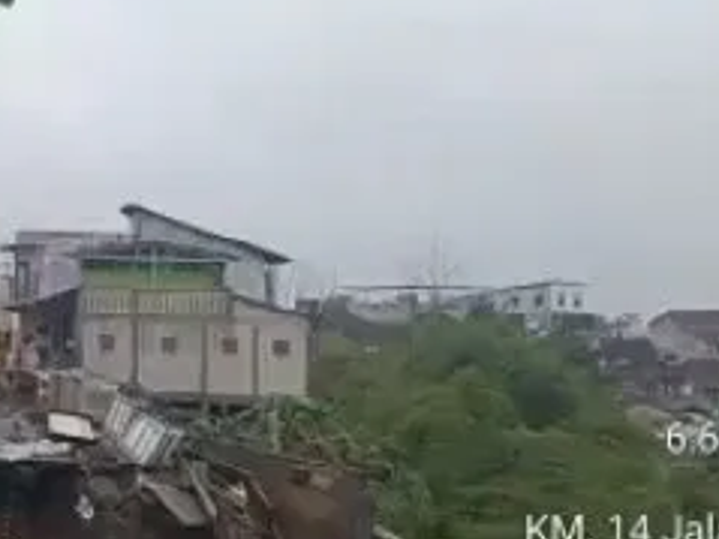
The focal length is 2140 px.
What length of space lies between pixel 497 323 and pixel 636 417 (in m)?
26.3

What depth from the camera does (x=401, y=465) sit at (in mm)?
32501

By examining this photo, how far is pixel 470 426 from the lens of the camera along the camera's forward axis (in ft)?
116

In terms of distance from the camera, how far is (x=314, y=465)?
2409 cm

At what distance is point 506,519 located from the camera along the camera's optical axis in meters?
25.3

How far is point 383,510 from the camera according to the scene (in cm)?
3000

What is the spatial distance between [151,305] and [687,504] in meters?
35.1

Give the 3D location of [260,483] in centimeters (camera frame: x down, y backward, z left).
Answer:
(233, -2340, 108)

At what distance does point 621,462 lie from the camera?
882 inches

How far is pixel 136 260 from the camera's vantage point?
188 feet

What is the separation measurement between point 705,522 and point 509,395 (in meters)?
27.4

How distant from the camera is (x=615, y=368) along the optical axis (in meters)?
34.6

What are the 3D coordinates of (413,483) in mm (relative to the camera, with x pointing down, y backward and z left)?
(3114, -31477, -779)

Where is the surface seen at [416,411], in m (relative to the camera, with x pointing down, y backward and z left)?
(2.46, -37.62, -0.98)

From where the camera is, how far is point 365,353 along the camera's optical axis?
56383mm
